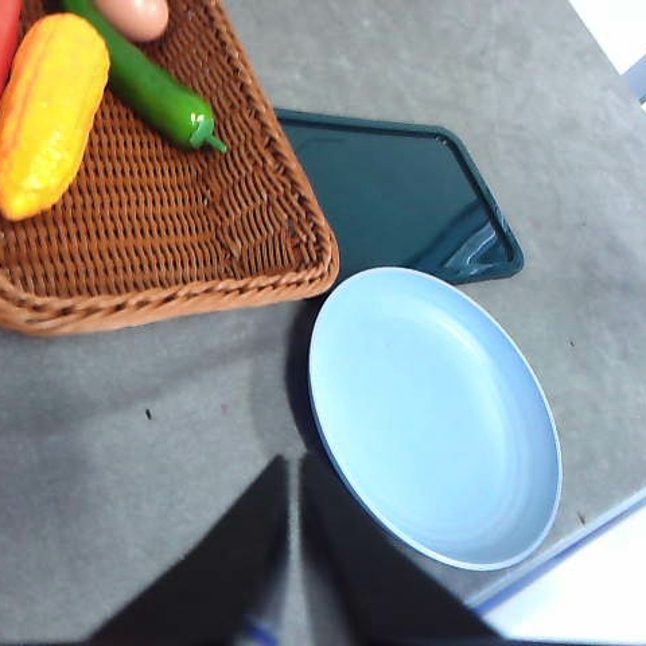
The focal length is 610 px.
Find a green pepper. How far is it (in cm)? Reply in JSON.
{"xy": [144, 88], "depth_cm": 37.5}
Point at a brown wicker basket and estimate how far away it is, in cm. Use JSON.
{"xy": [158, 298], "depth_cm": 27.6}
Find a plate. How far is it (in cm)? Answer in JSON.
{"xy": [435, 411], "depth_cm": 41.9}
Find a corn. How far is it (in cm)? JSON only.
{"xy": [49, 113], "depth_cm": 30.3}
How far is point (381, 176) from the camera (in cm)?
51.9
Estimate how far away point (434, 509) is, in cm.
37.7
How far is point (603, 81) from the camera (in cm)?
93.1
